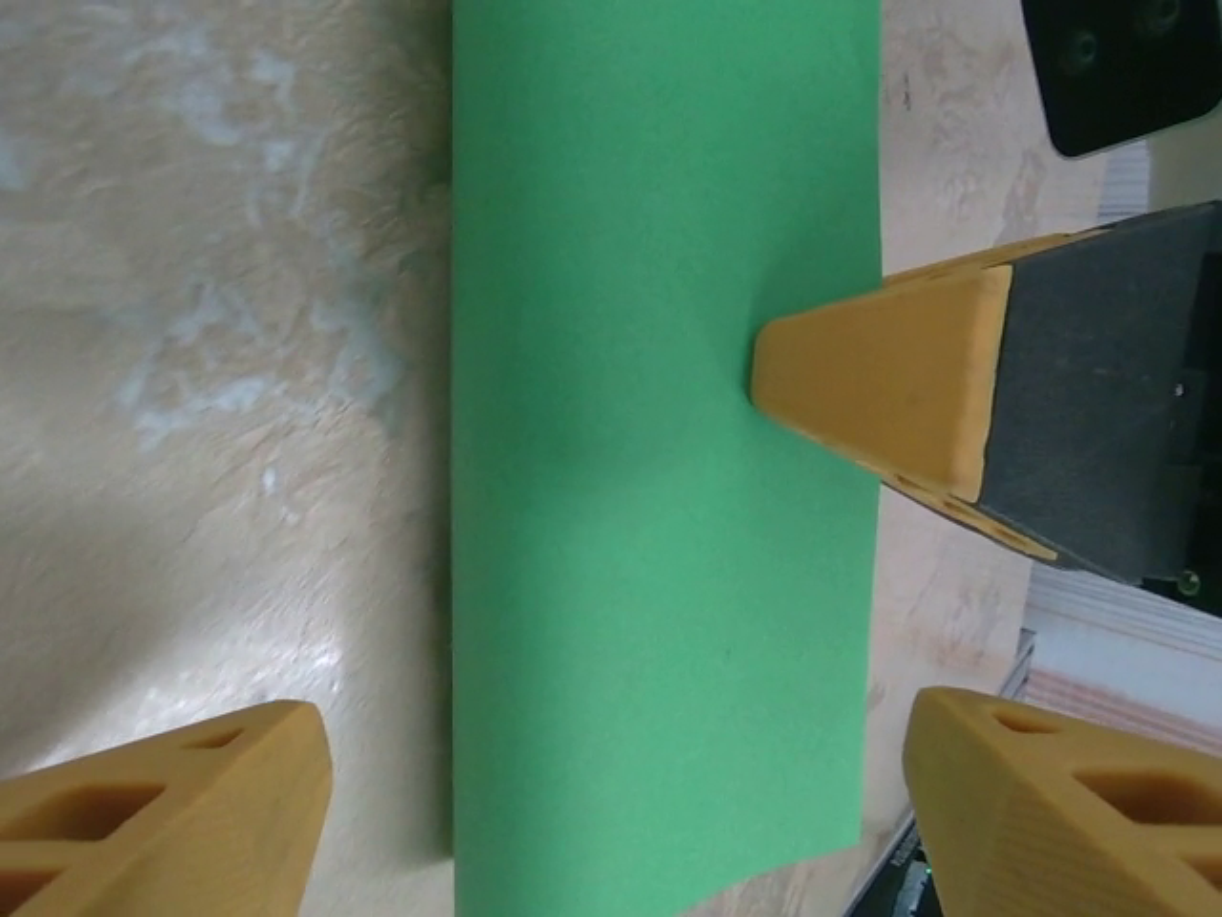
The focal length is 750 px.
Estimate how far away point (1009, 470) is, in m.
0.112
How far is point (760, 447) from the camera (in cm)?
13.2
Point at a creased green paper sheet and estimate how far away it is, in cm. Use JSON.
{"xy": [669, 157], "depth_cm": 11.4}
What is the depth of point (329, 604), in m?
0.120
